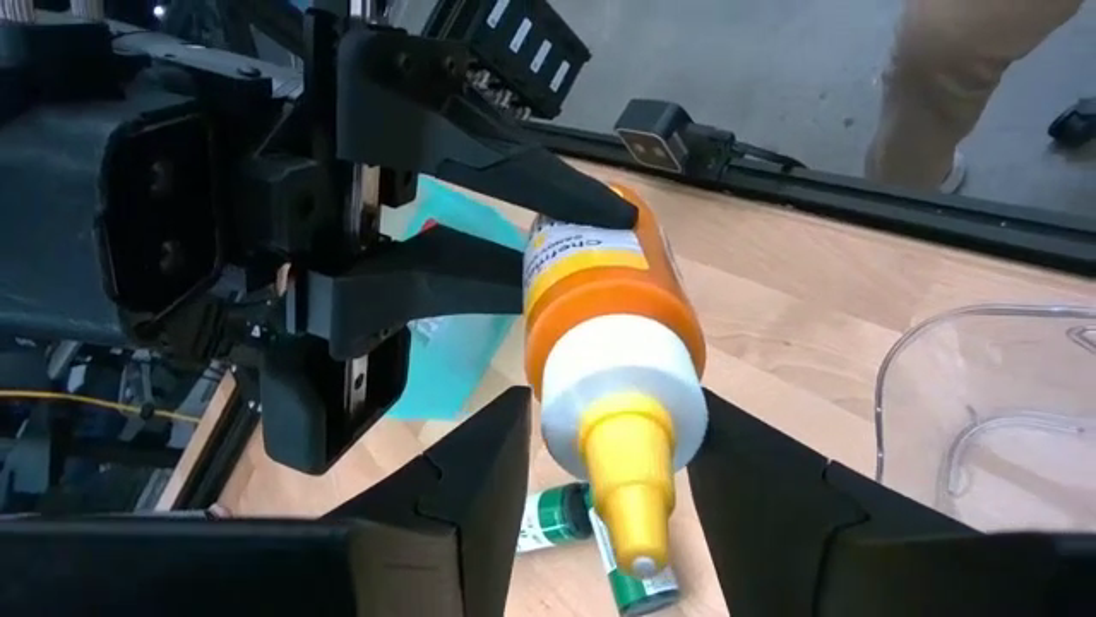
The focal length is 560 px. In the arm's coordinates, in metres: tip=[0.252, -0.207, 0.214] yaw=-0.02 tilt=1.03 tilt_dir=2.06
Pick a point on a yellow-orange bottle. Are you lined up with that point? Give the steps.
Yellow-orange bottle: at (613, 336)
Going straight down, the gripper lands at: (604, 410)
Error right in the picture ≈ 0.011 m
Error up in the picture ≈ 0.008 m
Picture right, in the arm's axes = (cos(yaw), sin(yaw)) = (cos(-0.02), sin(-0.02)) = (1.000, -0.020)
Picture up, in the arm's axes = (-sin(yaw), cos(yaw)) = (0.020, 1.000)
Move = error right · picture right + error up · picture up = 0.011 · (1.000, -0.020) + 0.008 · (0.020, 1.000) = (0.011, 0.008) m
New position = tip + move = (0.252, -0.207) + (0.011, 0.008) = (0.263, -0.199) m
Distance to move = √(0.011² + 0.008²) = 0.014 m
Lined up (within 0.02 m)? 0.014 < 0.02, so yes
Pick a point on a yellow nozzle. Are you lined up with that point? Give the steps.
Yellow nozzle: at (625, 429)
Going straight down, the gripper lands at: (604, 410)
Error right in the picture ≈ 0.014 m
Error up in the picture ≈ -0.011 m
Picture right, in the arm's axes = (cos(yaw), sin(yaw)) = (cos(-0.02), sin(-0.02)) = (1.000, -0.020)
Picture up, in the arm's axes = (-sin(yaw), cos(yaw)) = (0.020, 1.000)
Move = error right · picture right + error up · picture up = 0.014 · (1.000, -0.020) + (-0.011) · (0.020, 1.000) = (0.014, -0.011) m
New position = tip + move = (0.252, -0.207) + (0.014, -0.011) = (0.266, -0.218) m
Distance to move = √(0.014² + (-0.011)²) = 0.018 m
Lined up (within 0.02 m)? 0.018 < 0.02, so yes
